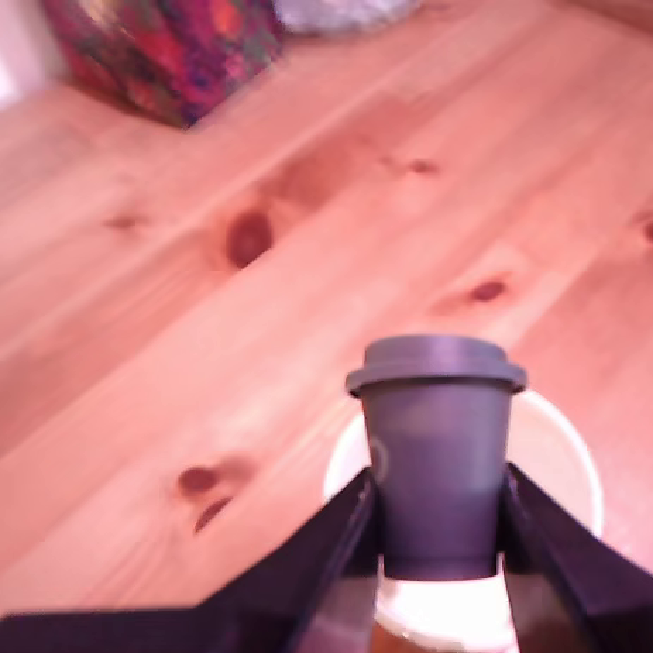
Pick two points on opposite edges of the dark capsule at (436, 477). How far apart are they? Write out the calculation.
Actual size ≈ 4.3 cm
Endpoints: (436, 334), (436, 581)
Apparent size = 581 - 334 = 247 px
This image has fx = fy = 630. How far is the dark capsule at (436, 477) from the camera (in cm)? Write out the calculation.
Distance = focal length · actual size / apparent size = 630 · 4.3 / 247 = 11.0 cm
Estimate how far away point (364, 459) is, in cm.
20.9
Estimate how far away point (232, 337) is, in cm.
31.9
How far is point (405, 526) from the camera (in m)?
0.112
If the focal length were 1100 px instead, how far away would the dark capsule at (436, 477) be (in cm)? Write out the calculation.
Distance = focal length · actual size / apparent size = 1100 · 4.3 / 247 = 19.1 cm
